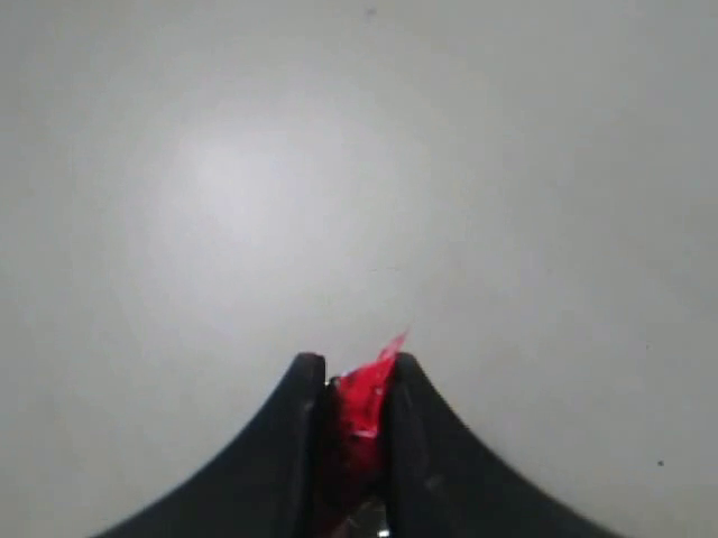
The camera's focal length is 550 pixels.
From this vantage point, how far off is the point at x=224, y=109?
35.4 cm
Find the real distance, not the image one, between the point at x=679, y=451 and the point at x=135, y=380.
25.8 cm
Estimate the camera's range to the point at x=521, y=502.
6.6 cm
